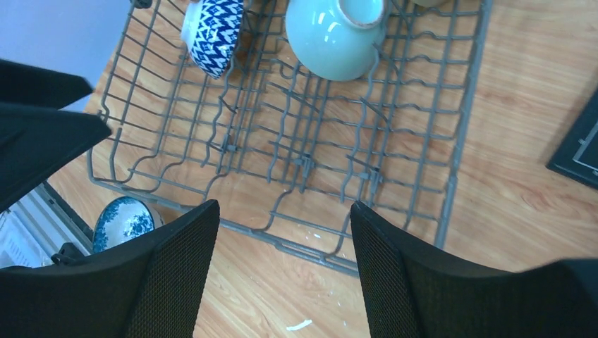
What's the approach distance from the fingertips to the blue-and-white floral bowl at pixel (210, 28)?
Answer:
27.7 centimetres along the approach axis.
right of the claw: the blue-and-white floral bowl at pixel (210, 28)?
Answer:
no
